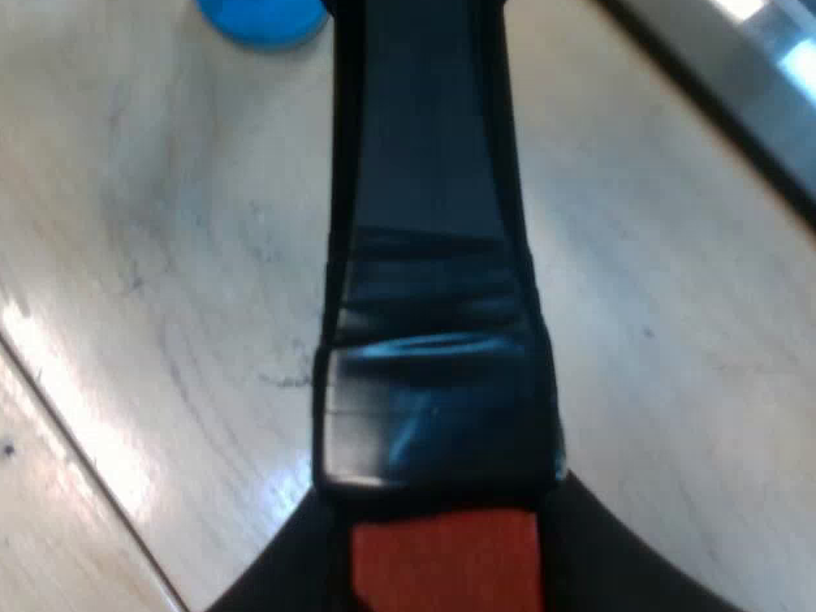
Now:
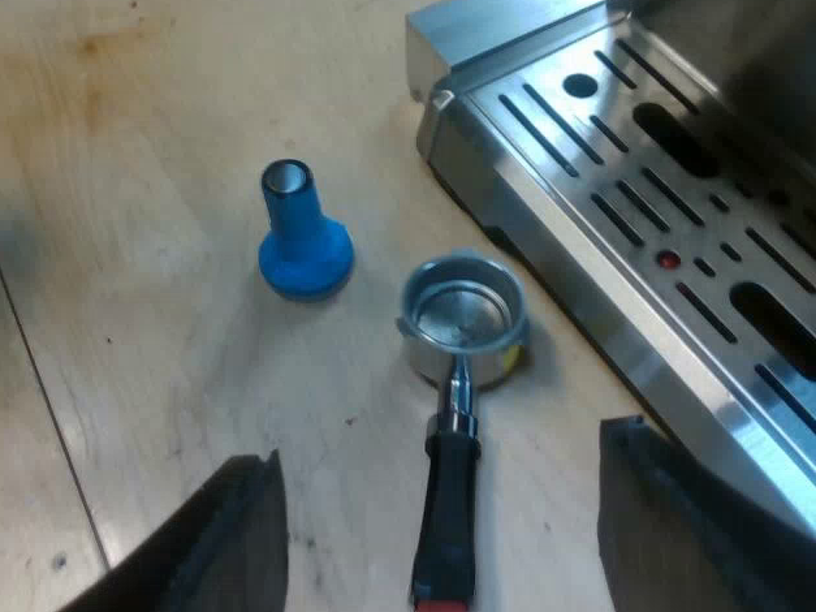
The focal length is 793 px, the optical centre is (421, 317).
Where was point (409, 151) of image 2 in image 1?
out of view
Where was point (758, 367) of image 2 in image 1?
out of view
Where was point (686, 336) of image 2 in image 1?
out of view
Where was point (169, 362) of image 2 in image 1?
[93, 157]
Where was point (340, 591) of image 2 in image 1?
hidden
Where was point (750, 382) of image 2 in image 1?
out of view
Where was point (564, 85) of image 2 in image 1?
out of view
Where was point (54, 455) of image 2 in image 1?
out of view
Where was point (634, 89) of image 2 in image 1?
out of view
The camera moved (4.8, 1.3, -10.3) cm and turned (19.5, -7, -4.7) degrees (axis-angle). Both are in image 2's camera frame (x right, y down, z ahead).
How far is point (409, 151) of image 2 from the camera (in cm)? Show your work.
Same point in image 1: out of view, so can't triangulate
Estimated depth ≈ 48.2 cm
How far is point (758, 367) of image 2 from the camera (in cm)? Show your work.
Same point in image 1: out of view, so can't triangulate
Estimated depth ≈ 33.9 cm
